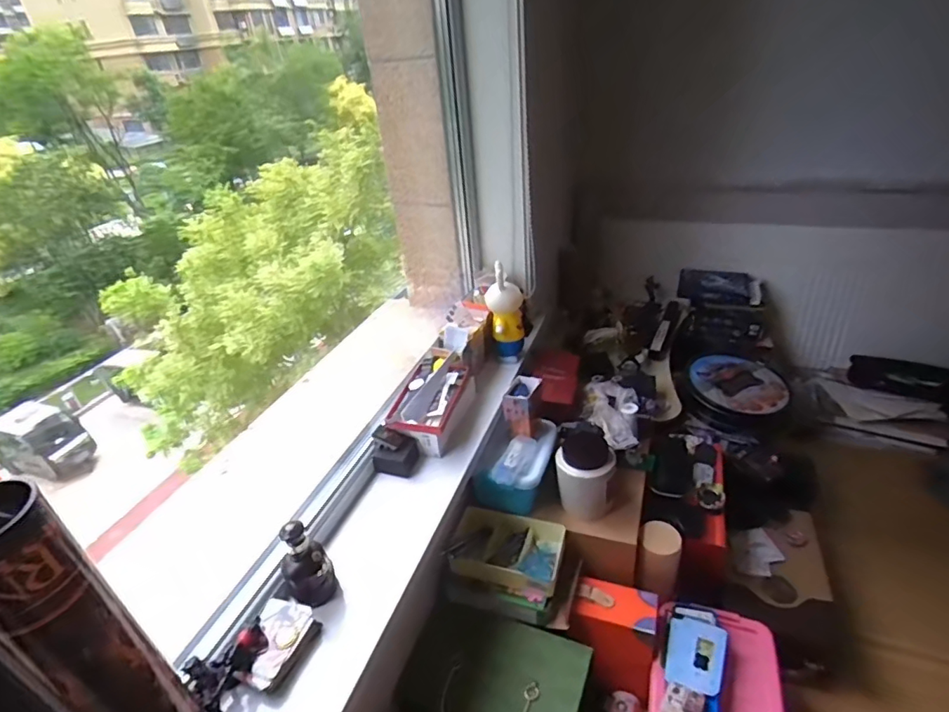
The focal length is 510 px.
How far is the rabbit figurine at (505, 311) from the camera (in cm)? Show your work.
Endpoints: (497, 260), (516, 362)
True size ≈ 22.2 cm
Size in pixels = √((516 - 497)² + (362 - 260)²) = 104 px
Distance = focal length · true size / size in pixels = 510 · 22.2 / 104 = 108.9 cm
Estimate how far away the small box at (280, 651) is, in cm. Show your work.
Endpoints: (302, 604), (256, 690)
True size ≈ 12.1 cm
Size in pixels = √((302 - 256)² + (690 - 604)²) = 98 px
Distance = focal length · true size / size in pixels = 510 · 12.1 / 98 = 63.0 cm
